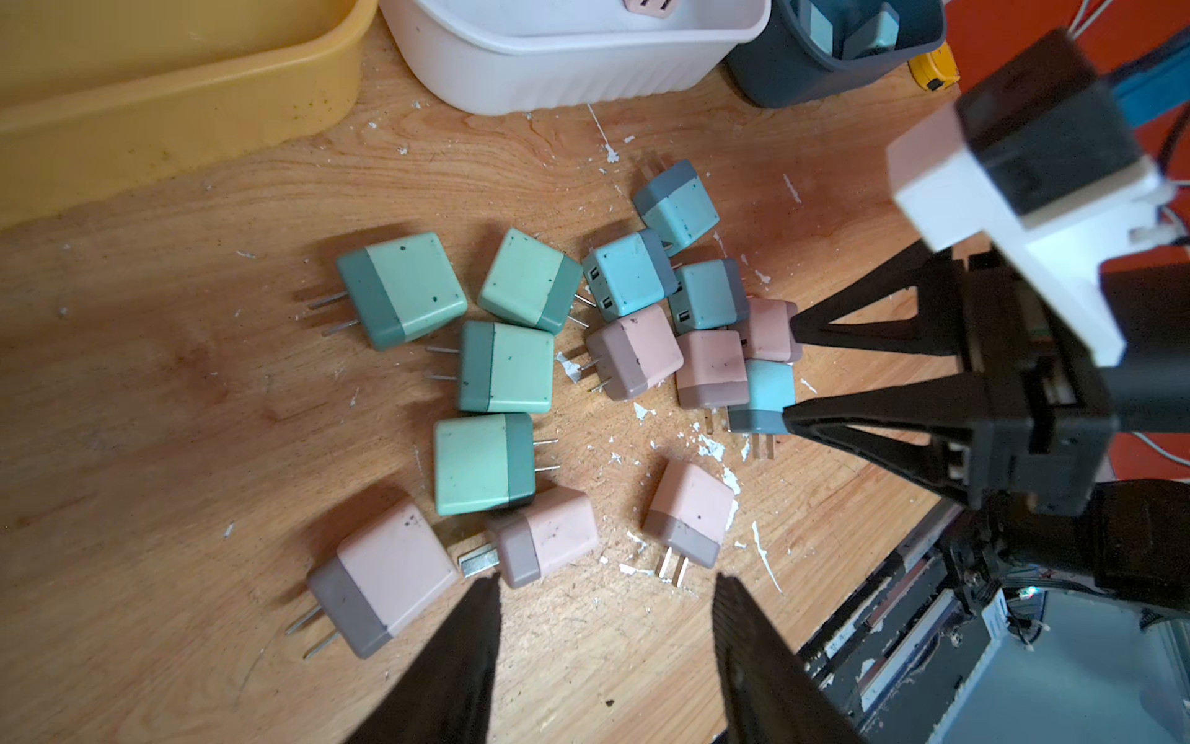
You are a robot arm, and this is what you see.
Q: What distance separates the plug near [507, 367] from the camera? A rough figure will do.
A: About 8 in
Q: What's the plug near [507, 367]'s width? A rough figure will do.
A: About 2 in
